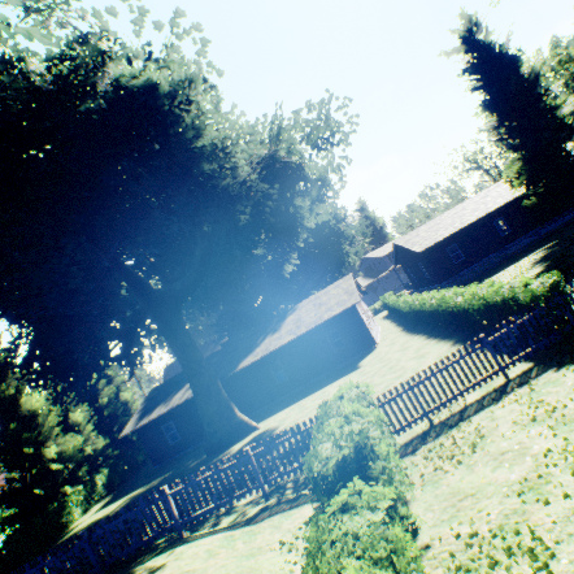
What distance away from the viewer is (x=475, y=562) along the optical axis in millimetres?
6245

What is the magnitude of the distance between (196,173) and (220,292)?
11.4m

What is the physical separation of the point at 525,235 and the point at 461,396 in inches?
1196

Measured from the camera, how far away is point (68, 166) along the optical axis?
61.6ft

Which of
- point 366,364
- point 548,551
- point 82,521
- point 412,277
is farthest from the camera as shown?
point 412,277

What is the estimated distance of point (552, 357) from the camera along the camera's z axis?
36.6ft

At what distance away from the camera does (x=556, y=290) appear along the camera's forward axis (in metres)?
11.6

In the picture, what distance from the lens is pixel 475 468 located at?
849 cm

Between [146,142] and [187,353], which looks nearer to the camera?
[146,142]

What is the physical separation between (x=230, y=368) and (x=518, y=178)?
2916 cm

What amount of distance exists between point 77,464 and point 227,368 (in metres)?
14.8

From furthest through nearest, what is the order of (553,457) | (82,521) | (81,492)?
1. (81,492)
2. (82,521)
3. (553,457)

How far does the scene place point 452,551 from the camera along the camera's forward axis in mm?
6750

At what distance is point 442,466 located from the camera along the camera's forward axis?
9266 mm

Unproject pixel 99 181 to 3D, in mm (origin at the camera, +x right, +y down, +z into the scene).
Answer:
(-8703, -5009, 19663)

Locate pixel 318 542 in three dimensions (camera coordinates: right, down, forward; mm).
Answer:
(440, 3322, 5752)

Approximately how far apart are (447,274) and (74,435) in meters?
35.1

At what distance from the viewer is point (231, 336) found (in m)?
56.3

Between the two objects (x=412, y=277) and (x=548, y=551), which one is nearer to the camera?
(x=548, y=551)

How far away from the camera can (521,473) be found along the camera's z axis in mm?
7482

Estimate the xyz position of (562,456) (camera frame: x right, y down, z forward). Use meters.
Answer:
(4.83, 2.94, 7.22)

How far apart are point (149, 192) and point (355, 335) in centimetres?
1795

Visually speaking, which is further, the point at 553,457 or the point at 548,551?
the point at 553,457
